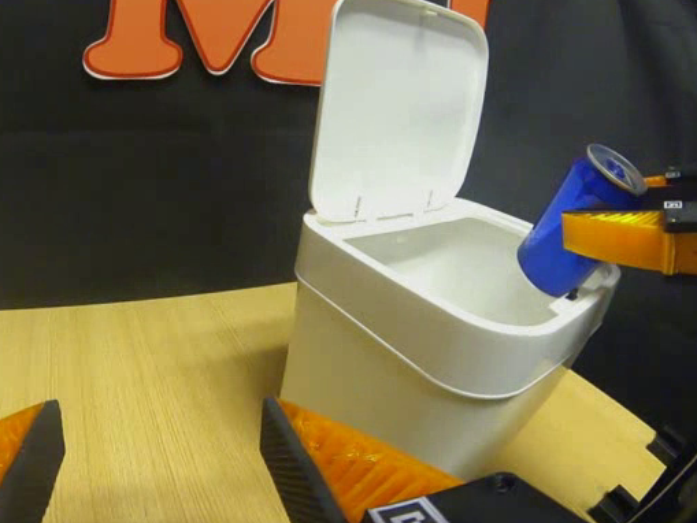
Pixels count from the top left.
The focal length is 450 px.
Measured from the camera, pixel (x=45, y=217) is 44.9 centimetres away.
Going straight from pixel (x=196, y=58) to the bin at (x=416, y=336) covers 43.5 centimetres.
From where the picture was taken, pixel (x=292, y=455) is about 11.5 centimetres away.
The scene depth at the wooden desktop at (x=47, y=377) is 42.2 centimetres.
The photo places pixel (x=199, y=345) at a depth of 56.2 centimetres.
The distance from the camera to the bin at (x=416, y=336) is 23.3 centimetres.
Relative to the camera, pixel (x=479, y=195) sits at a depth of 83.5 centimetres.
